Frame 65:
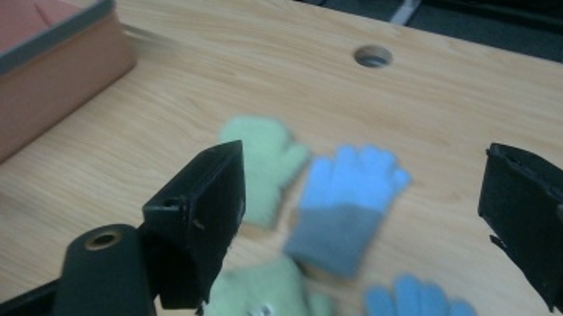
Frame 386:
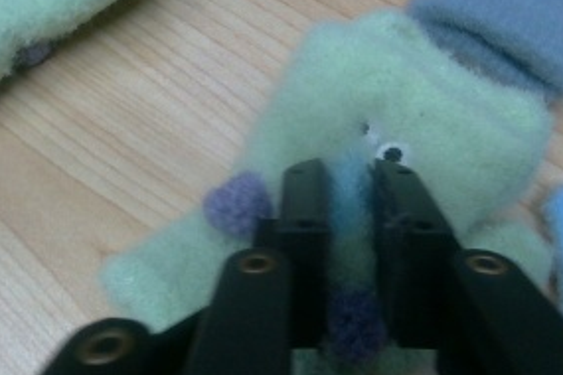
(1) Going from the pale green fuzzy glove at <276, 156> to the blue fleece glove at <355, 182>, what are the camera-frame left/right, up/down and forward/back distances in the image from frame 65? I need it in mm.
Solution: right 71, down 23 and back 9
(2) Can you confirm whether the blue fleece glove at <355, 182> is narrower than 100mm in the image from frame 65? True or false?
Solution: true
